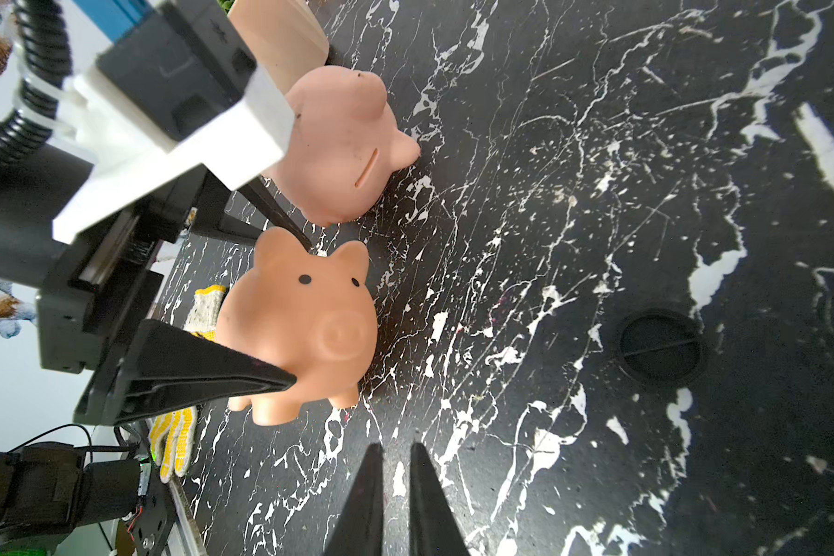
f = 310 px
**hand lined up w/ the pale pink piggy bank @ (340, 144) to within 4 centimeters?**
Nope

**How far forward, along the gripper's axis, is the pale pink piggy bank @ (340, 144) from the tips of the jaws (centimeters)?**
18.4 centimeters

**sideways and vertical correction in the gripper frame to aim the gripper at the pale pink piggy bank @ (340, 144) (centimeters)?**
4.3 centimeters to the left, then 7.0 centimeters up

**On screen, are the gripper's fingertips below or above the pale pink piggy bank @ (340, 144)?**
Below

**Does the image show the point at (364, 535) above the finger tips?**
Nope

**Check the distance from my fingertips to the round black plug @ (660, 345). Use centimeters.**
13.6 centimeters

